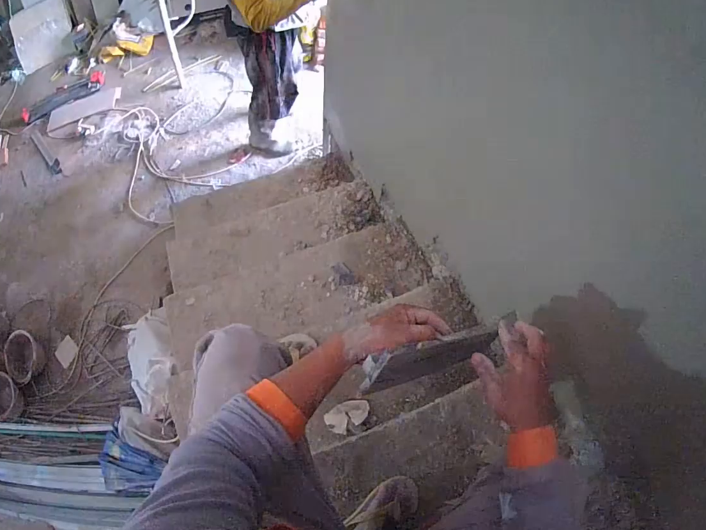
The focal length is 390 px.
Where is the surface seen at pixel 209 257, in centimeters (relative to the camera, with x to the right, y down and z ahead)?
(-52.5, -2.4, 137.0)

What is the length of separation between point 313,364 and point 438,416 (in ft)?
1.535

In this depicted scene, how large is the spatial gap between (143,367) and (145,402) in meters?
0.147

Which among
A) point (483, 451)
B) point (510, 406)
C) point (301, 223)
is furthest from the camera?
point (301, 223)

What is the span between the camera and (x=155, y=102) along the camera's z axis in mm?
2129

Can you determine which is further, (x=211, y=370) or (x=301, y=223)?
(x=301, y=223)

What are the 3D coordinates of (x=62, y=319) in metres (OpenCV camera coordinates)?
(-1.482, 0.292, 1.581)

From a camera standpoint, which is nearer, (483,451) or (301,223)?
(483,451)

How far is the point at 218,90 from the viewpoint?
7.179 ft

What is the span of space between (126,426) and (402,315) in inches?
54.13

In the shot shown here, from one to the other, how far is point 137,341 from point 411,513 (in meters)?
1.237

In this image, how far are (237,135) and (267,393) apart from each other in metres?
1.953

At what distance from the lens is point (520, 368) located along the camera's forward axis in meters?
0.442

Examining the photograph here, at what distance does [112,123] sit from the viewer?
1997 millimetres

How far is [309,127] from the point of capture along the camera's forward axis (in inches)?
84.57

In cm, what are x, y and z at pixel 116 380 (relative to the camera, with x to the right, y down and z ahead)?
(-110.7, 54.4, 152.8)

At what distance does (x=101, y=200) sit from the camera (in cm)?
180.3

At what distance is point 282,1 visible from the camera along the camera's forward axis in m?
1.038

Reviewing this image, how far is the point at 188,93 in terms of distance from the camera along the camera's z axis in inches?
85.86

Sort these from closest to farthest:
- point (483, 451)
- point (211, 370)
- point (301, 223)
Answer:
point (211, 370), point (483, 451), point (301, 223)

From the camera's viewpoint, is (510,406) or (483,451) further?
(483,451)

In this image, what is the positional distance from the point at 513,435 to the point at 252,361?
1.132 ft

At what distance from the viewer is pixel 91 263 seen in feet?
5.454
